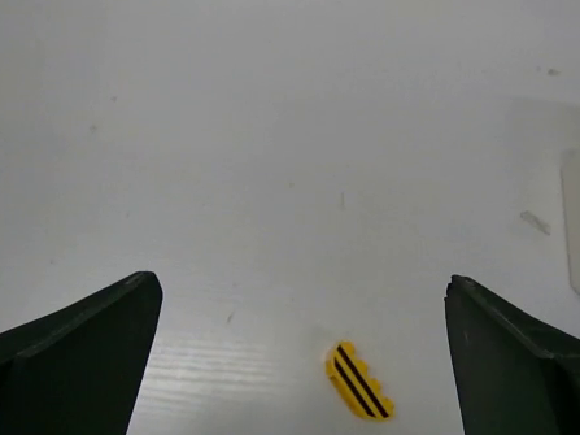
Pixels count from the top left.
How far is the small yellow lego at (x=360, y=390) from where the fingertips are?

My estimate: 226 millimetres.

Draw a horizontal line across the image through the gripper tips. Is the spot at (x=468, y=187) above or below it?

The spot at (x=468, y=187) appears above the gripper tips in the image.

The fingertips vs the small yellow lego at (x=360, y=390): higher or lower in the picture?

In the picture, the fingertips appear higher than the small yellow lego at (x=360, y=390).

